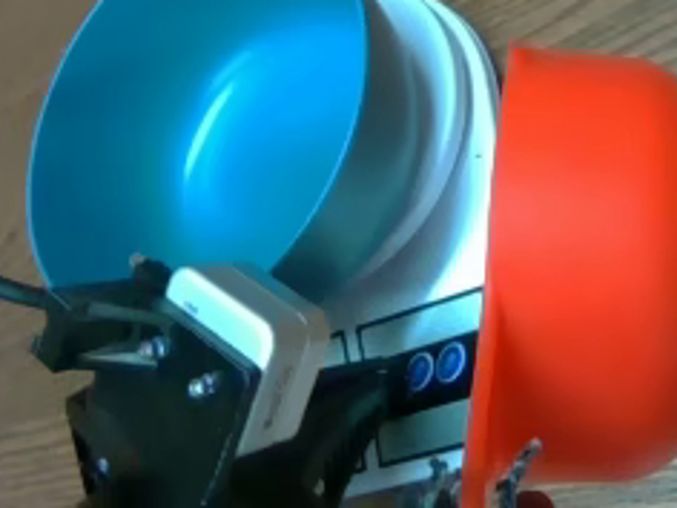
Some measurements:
<question>Who's farther from the camera here, the spot at pixel 61,222 or the spot at pixel 185,377?</question>
<answer>the spot at pixel 61,222</answer>
<question>From the camera's point of view, which is nearer: the spot at pixel 632,334 or the spot at pixel 460,47?</question>
<answer>the spot at pixel 632,334</answer>
<question>I'd like the distance from the camera to the spot at pixel 316,50. A rough figure will do.</question>
<answer>approximately 0.40 m</answer>
<question>Along the viewing direction, how far away is the spot at pixel 248,251? A rough figure will do.</question>
<answer>approximately 0.41 m</answer>
<question>Judging from the image, how far is the spot at pixel 368,259 from the spot at pixel 316,50? A rough figure will do.</question>
<answer>approximately 0.10 m</answer>
<question>Next, the distance between the spot at pixel 632,334 and the spot at pixel 460,47. A rough figure will do.</question>
<answer>approximately 0.30 m</answer>
